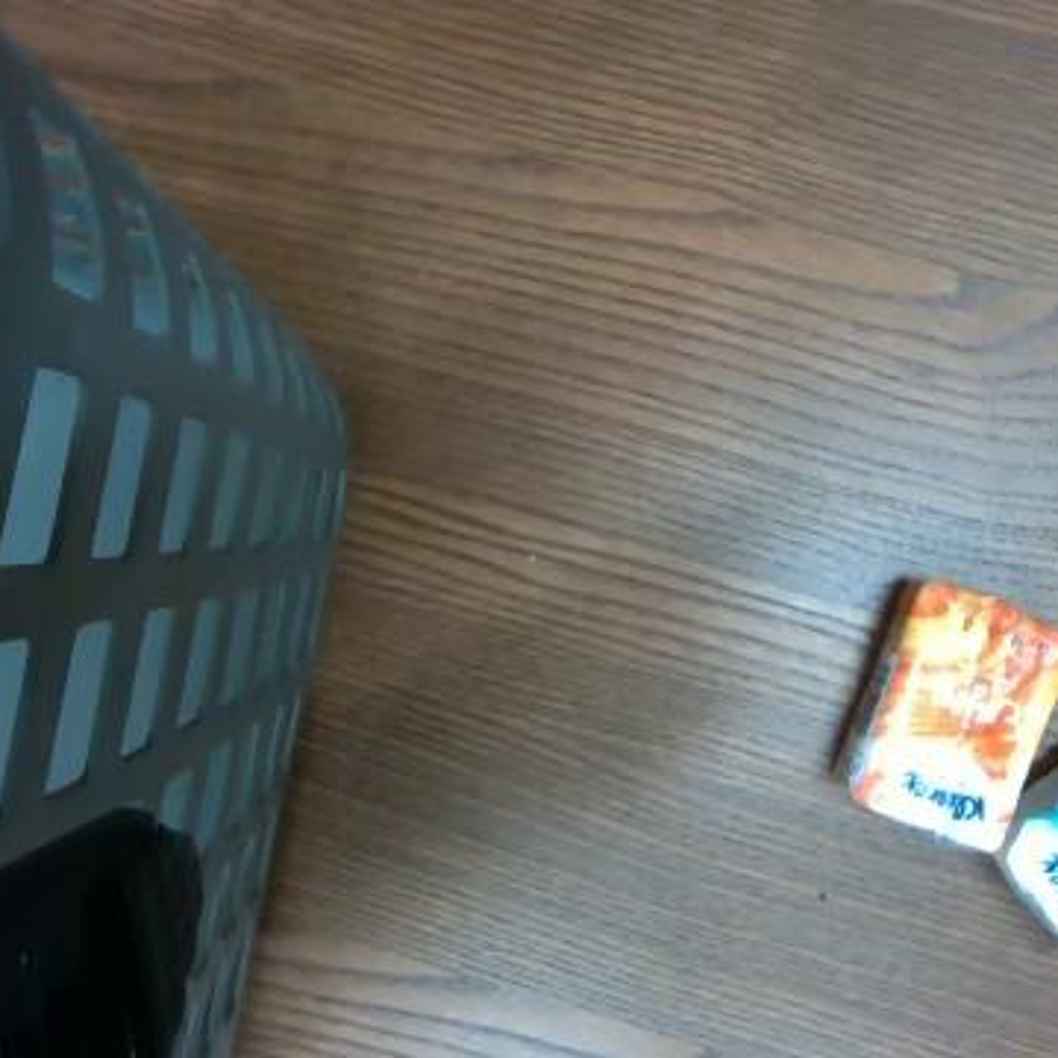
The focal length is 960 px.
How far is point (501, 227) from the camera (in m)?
0.337
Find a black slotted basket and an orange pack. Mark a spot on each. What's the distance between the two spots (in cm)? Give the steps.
Black slotted basket: pixel (19, 483), depth ≈ 12.1 cm
Orange pack: pixel (971, 662), depth ≈ 30.5 cm
Gap in the image plane ≈ 19.2 cm
Depth gap = 30.5 − 12.1 = 18.4 cm
Straight-line distance = √(gap in the image plane² + depth gap²) = √(19.2² + 18.4²) = 26.6 cm
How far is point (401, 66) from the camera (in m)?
0.338
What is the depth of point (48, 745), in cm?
13.9
